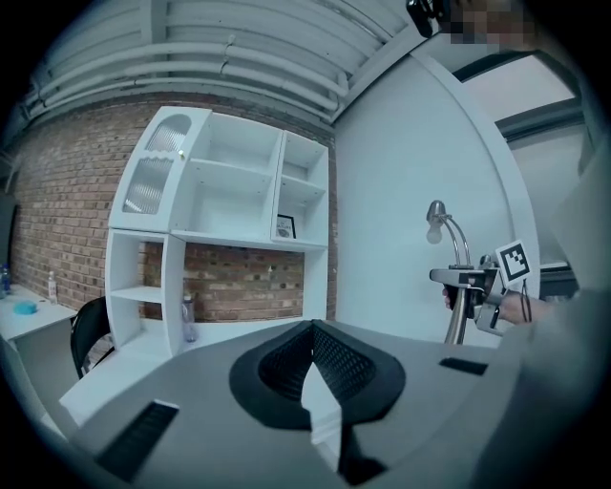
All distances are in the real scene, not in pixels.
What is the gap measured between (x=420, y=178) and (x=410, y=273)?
0.49 meters

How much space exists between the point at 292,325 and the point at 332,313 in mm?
1109

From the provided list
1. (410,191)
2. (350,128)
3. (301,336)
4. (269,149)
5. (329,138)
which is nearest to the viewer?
(301,336)

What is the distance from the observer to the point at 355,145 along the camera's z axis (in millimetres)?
1012

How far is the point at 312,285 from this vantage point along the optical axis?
32.32 inches

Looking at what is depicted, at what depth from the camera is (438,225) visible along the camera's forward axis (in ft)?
1.06

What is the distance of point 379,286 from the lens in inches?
30.46

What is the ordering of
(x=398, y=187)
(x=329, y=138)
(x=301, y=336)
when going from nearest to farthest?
1. (x=301, y=336)
2. (x=398, y=187)
3. (x=329, y=138)

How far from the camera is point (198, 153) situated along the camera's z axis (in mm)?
528

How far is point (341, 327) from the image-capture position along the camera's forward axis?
0.301 ft

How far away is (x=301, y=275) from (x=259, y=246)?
38.5cm

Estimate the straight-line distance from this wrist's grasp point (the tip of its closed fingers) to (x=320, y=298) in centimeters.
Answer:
66.9

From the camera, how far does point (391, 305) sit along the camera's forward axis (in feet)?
2.25

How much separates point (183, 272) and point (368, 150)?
4.710 feet

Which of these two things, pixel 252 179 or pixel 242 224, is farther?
pixel 242 224

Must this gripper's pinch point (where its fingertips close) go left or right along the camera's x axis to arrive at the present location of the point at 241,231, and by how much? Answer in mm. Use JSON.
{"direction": "left", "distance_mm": 373}

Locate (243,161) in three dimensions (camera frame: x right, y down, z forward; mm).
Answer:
(-393, -532, 795)

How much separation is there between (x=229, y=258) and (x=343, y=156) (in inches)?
48.60

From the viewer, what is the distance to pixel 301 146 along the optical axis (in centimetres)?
77.5

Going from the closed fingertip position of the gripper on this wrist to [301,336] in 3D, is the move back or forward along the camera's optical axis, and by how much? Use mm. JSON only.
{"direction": "back", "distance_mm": 23}

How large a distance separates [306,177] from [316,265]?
24.99 inches

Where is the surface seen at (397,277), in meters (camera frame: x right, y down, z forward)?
(0.485, 0.168, 0.680)

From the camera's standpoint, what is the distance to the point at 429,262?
1.785 feet

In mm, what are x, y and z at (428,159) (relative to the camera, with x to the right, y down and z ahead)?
(620, -437, 536)

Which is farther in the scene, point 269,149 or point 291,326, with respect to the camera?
point 269,149

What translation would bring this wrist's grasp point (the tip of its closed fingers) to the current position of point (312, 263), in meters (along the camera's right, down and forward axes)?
(0.031, 0.049, 0.732)
